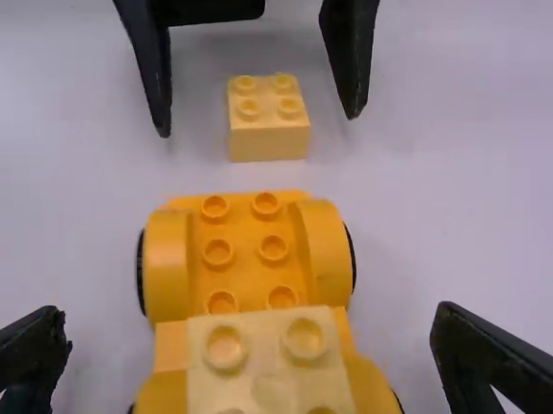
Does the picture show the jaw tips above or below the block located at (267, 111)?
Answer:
below
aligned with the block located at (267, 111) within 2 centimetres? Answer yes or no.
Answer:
no
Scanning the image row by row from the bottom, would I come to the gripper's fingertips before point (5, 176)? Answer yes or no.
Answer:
yes
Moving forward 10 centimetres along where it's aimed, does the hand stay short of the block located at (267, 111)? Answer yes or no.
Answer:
no
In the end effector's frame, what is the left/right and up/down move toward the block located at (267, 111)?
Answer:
right 0.8 centimetres; up 3.3 centimetres
